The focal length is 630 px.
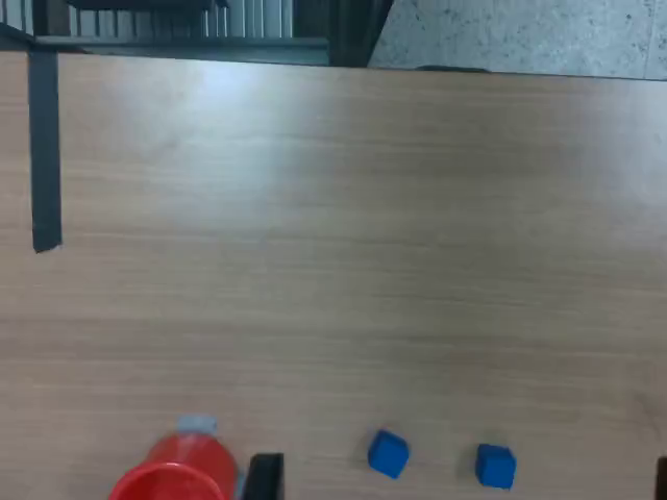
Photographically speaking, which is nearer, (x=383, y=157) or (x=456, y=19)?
(x=383, y=157)

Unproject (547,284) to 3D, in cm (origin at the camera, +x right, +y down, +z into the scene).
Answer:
(17.6, 2.7, 52.5)

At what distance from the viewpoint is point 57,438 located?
21.32 inches

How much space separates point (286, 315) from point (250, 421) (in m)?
0.10

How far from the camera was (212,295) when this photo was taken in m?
0.53

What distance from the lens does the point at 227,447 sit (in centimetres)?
54.3

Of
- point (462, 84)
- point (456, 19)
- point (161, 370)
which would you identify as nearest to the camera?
point (462, 84)

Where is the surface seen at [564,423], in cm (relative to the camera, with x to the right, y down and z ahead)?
(19.5, 14.5, 54.2)

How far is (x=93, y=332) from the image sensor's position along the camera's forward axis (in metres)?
0.53

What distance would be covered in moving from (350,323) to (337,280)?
0.04 m

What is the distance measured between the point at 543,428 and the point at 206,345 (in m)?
0.29

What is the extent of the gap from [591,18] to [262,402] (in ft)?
3.40

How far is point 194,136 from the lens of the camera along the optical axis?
0.51 meters

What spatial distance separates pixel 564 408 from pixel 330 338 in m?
0.20

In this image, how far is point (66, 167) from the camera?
510 mm

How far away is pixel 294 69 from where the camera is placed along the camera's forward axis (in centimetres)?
49.9

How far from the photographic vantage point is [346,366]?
0.53m

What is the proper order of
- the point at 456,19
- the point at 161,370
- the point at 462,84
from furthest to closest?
the point at 456,19, the point at 161,370, the point at 462,84

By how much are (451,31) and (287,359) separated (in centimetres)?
87.5

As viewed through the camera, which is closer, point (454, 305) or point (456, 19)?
point (454, 305)

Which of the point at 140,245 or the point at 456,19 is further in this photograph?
the point at 456,19

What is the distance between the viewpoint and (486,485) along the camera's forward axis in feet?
1.71

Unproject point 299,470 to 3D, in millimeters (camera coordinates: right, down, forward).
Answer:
(-28, 187, 547)
